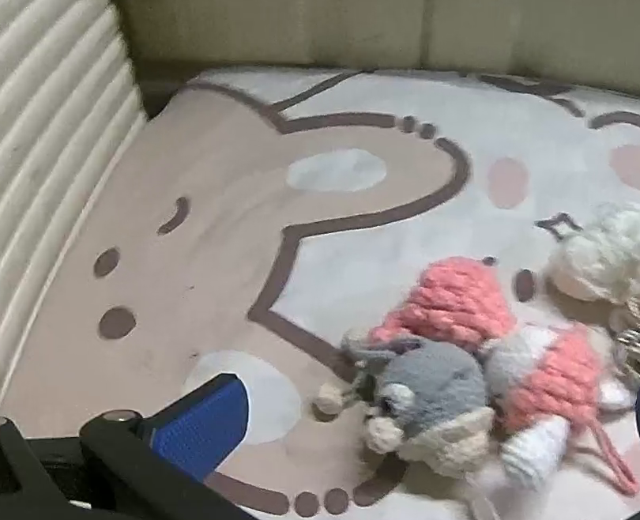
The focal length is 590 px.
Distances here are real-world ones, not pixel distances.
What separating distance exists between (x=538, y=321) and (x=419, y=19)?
25.0 cm

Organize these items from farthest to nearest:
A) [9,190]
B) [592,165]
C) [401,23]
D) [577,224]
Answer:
[401,23]
[592,165]
[577,224]
[9,190]

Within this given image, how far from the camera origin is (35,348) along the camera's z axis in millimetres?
329

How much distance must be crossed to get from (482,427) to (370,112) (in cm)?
25.6

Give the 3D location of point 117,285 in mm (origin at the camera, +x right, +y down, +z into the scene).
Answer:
(-127, 16, 350)

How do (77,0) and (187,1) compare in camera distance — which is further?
(187,1)

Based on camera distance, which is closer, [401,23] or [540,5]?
[540,5]

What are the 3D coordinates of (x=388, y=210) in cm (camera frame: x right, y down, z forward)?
(4.3, -3.1, 36.6)

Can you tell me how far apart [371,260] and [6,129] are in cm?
23.1

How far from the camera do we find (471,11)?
40.0 cm

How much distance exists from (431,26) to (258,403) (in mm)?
303

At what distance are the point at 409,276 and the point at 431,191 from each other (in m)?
0.071

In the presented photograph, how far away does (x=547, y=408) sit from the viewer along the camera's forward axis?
0.231m

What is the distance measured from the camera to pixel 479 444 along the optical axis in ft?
0.777

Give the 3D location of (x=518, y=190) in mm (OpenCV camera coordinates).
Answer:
(129, -45, 367)

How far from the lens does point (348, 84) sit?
0.435m

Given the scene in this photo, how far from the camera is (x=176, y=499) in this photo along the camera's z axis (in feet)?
0.248

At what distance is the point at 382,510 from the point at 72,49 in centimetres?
32.8

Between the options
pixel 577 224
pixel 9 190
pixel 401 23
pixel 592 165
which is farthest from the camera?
pixel 401 23

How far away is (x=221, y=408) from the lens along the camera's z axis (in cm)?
12.6

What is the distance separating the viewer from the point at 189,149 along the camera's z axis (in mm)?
421

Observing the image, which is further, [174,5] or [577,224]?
[174,5]

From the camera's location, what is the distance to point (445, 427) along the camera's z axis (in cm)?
23.1
